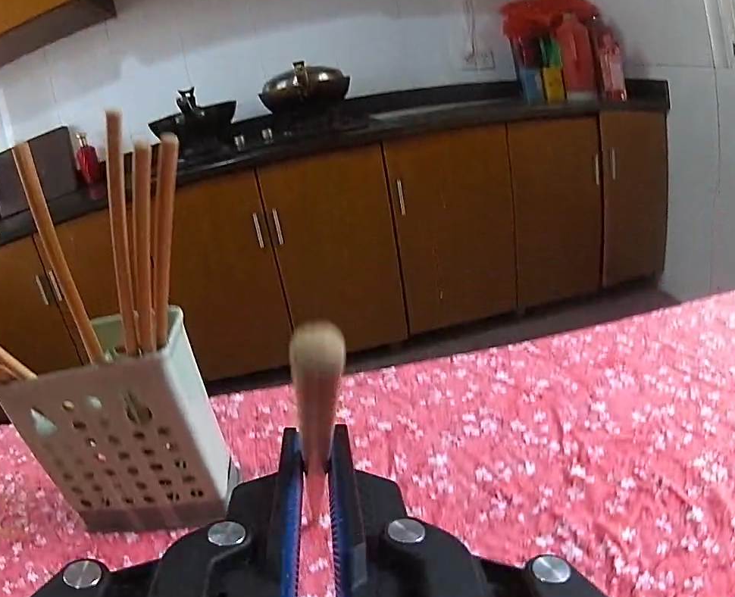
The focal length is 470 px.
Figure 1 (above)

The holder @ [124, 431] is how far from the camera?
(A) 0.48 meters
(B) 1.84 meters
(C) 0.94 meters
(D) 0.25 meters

D

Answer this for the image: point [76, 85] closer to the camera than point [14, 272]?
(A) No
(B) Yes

A

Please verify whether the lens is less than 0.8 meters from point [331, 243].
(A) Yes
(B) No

B

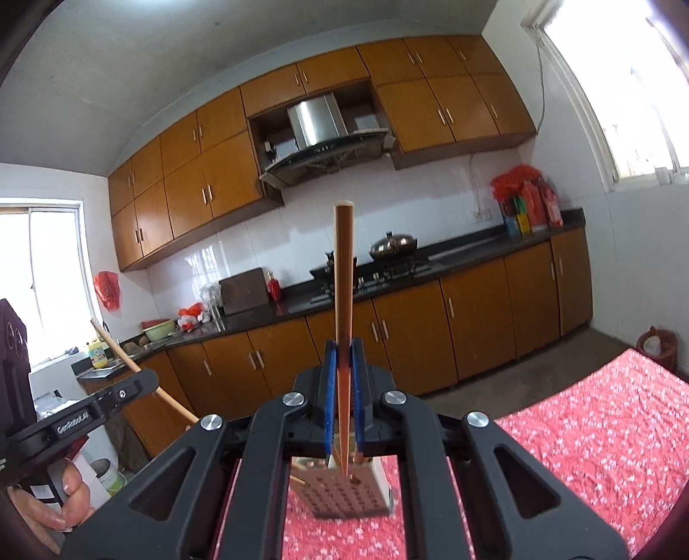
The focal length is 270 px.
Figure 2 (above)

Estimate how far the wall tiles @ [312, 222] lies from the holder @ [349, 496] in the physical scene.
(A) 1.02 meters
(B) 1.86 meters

B

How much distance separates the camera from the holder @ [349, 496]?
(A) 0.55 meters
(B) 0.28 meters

B

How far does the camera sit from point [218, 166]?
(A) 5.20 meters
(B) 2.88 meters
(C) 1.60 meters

C

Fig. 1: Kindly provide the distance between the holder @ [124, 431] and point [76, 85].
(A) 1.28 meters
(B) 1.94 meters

B

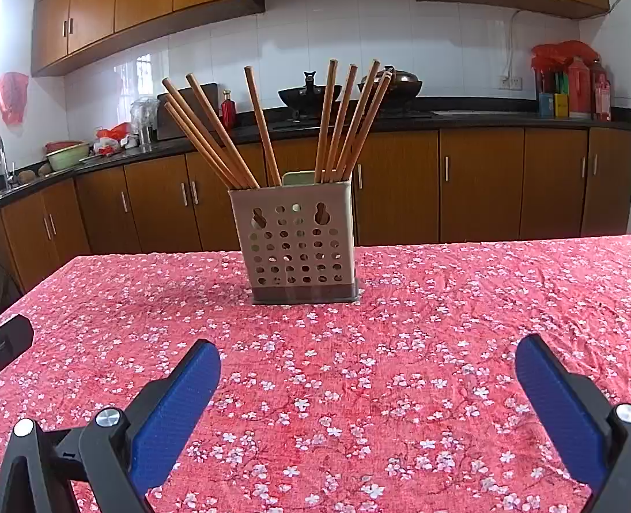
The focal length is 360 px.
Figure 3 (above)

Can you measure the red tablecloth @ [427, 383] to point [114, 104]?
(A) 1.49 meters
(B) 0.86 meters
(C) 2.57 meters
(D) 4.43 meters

C

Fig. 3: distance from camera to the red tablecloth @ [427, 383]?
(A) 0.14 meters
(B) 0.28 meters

B

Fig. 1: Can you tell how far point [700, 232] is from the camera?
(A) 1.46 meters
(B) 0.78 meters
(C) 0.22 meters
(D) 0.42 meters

A

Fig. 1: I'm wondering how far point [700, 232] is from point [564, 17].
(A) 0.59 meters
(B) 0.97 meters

B

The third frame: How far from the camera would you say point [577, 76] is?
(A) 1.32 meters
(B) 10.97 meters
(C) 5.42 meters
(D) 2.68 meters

A

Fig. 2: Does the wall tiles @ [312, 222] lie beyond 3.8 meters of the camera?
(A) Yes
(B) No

B

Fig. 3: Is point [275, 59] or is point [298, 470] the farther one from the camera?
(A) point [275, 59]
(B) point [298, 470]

A

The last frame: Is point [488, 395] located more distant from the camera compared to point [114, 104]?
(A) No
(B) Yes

A

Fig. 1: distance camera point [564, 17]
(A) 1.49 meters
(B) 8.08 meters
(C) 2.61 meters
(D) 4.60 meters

A

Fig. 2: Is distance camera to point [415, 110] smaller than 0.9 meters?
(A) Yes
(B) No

B

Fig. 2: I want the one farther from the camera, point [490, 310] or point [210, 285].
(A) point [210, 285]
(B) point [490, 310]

A

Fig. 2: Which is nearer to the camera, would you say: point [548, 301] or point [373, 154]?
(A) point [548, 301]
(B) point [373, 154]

A

